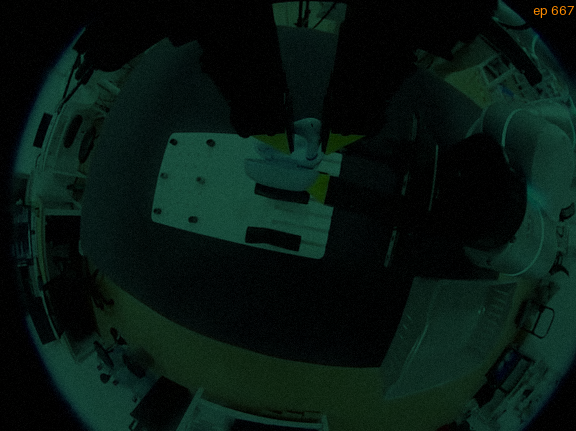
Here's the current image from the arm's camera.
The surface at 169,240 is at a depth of 276 mm.
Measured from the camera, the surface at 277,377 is 1011 mm away.
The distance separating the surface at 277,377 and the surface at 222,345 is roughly 467 mm.
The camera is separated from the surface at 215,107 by 276 mm.
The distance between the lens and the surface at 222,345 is 1041 mm.
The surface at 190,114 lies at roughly 279 mm from the camera.
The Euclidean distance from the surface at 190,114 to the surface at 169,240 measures 225 mm.
